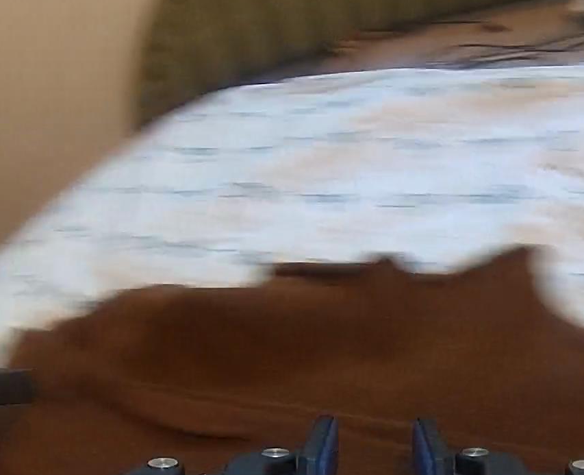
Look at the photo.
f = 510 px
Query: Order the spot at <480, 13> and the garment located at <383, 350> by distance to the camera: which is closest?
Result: Should be the garment located at <383, 350>.
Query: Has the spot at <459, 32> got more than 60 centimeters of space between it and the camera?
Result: Yep
